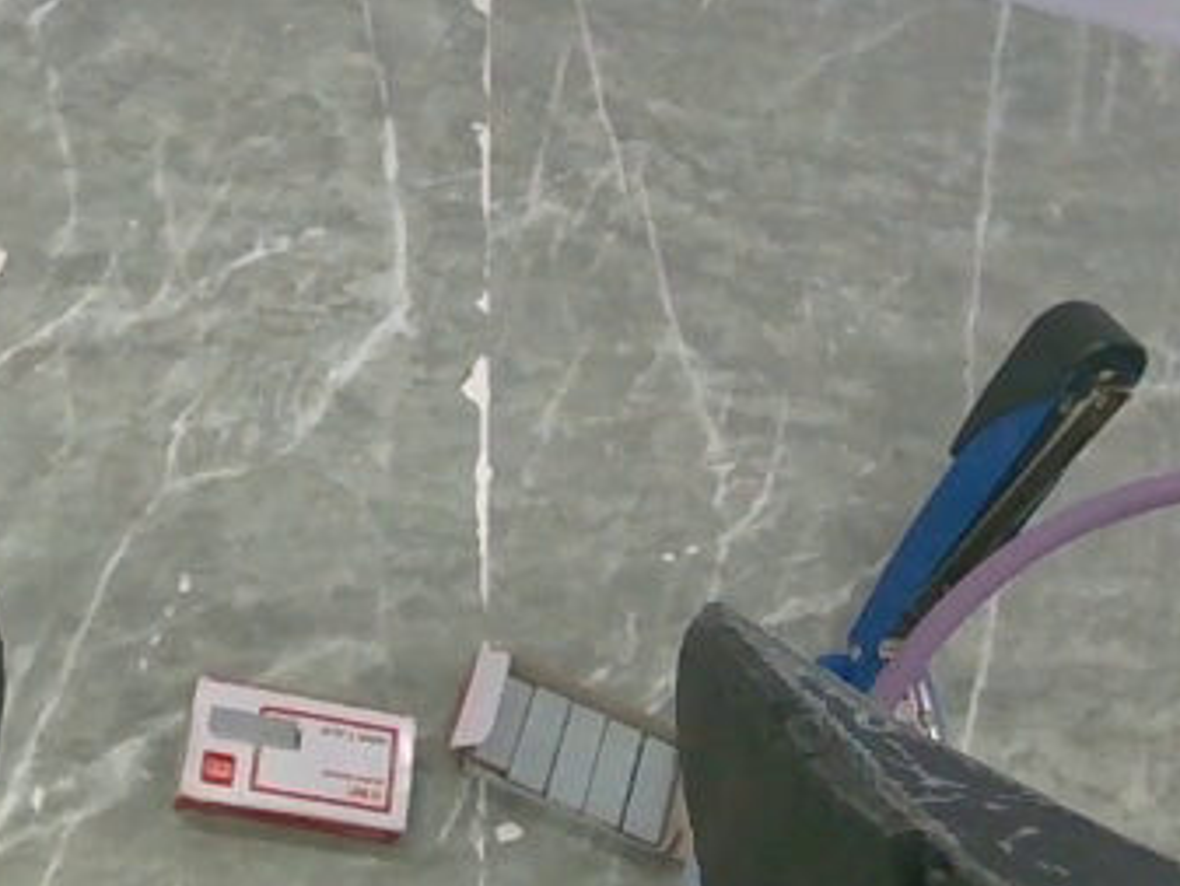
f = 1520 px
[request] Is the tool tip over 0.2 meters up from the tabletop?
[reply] yes
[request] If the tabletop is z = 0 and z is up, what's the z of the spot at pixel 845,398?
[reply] 0.000 meters
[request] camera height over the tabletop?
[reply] 0.447 meters
